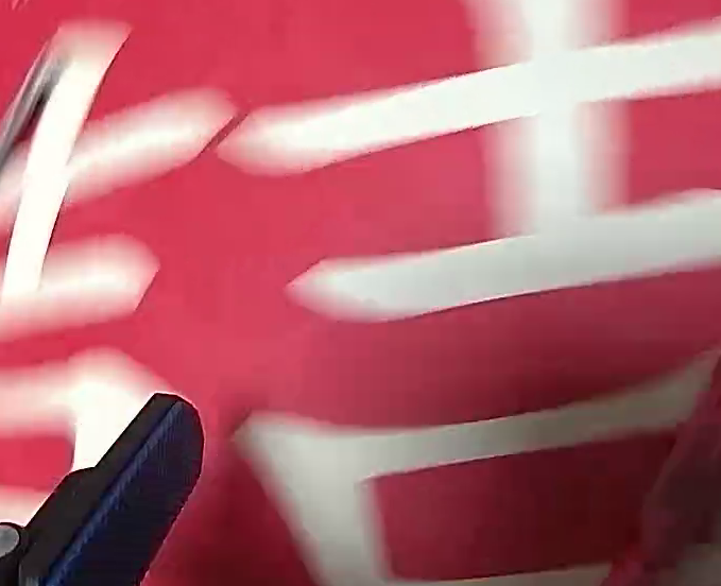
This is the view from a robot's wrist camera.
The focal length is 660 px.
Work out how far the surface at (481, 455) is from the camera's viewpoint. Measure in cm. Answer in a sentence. From the lens, the surface at (481, 455) is about 11.2 cm away.
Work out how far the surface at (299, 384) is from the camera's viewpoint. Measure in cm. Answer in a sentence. From the lens, the surface at (299, 384) is about 12.6 cm away.
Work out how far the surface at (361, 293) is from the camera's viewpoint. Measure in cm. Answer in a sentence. From the lens, the surface at (361, 293) is about 12.6 cm away.
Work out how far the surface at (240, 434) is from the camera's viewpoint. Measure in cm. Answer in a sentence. From the lens, the surface at (240, 434) is about 12.9 cm away.
